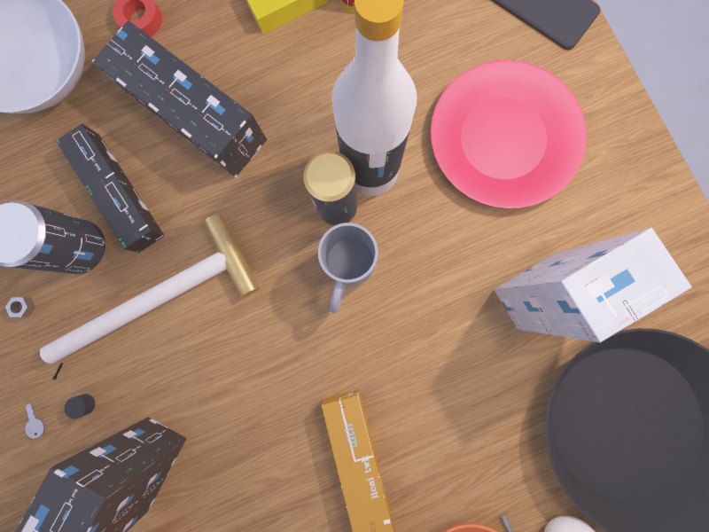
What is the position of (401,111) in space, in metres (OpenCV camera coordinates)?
(0.039, -0.131, 0.336)

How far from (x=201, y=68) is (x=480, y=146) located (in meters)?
0.404

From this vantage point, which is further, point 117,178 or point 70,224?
point 117,178

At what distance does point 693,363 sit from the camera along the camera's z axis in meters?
0.482

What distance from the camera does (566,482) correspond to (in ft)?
1.521

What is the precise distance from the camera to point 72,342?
19.76 inches

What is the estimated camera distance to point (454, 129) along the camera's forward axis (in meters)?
0.534

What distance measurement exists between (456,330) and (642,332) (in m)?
0.213

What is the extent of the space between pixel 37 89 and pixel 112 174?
0.632ft

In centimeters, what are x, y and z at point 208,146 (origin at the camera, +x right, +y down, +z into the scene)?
(-17.3, -14.1, 47.1)

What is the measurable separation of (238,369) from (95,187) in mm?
297

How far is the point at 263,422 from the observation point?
51.1 cm

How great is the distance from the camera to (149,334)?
20.69 inches

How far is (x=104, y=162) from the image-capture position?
0.513 meters

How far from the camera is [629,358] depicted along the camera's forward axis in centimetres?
50.4

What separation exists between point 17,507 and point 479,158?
2.465ft

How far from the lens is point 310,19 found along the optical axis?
1.850ft

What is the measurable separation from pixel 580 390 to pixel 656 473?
0.432 feet

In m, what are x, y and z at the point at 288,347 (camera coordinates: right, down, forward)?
(-0.086, 0.106, 0.519)
